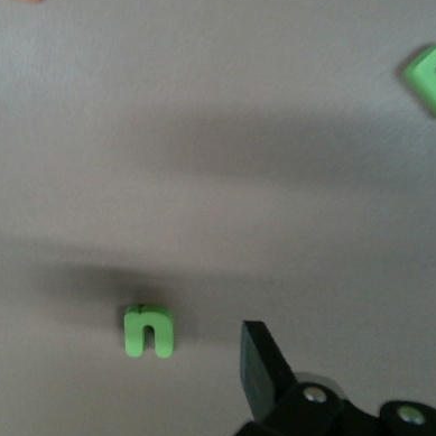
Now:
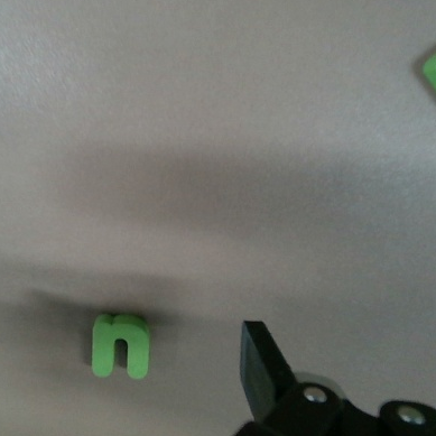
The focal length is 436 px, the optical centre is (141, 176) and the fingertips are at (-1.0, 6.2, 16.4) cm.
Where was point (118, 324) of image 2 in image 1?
[145, 313]
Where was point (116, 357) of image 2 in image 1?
[145, 341]
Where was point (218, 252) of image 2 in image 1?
[230, 239]
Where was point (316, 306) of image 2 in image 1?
[319, 290]
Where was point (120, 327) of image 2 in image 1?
[147, 315]
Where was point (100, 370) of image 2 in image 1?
[131, 351]
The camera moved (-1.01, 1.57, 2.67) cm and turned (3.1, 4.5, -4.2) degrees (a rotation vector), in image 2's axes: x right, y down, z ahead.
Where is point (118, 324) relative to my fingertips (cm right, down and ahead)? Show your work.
Match in image 1: (145, 313)
Lens distortion: small
With the camera's turn undone = (145, 313) rotated by (-3.1, -4.5, 4.2) degrees = (99, 339)
Disparity in x = 99 - 118 = -19 px
Pixels from centre = 99 - 141 = -42 px
Depth = (focal length * move right - pixels from centre * move ahead) / disparity = (436 * (-1.01) - (-42) * 2.67) / (-19) = (-440.36 - (-112.14)) / (-19) = -328.22 / (-19) = 17.3 cm
Right of the camera = (x - centre x) * depth / focal length = (118 - 141) * 17.3 / 436 = -0.9 cm
Down from the camera = (y - centre y) * depth / focal length = (324 - 176) * 17.3 / 436 = 5.9 cm
From the fingertips = (right, down, depth) - fingertips = (-0.9, 5.9, 17.3) - (-1.0, 6.2, 16.4) = (0.1, -0.3, 0.9) cm
Between the fingers? maybe
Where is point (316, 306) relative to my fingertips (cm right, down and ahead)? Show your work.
Match in image 1: (319, 290)
Lens distortion: small
With the camera's turn undone = (319, 290) rotated by (-3.1, -4.5, 4.2) degrees = (273, 323)
Disparity in x = 273 - 316 = -43 px
Pixels from centre = 273 - 141 = 132 px
Depth = (focal length * move right - pixels from centre * move ahead) / disparity = (436 * (-1.01) - 132 * 2.67) / (-43) = (-440.36 - 352.44) / (-43) = -792.8 / (-43) = 18.4 cm
Right of the camera = (x - centre x) * depth / focal length = (316 - 141) * 18.4 / 436 = 7.4 cm
Down from the camera = (y - centre y) * depth / focal length = (306 - 176) * 18.4 / 436 = 5.5 cm
From the fingertips = (right, down, depth) - fingertips = (7.4, 5.5, 18.4) - (-1.0, 6.2, 16.4) = (8.4, -0.7, 2.0) cm
Between the fingers? no
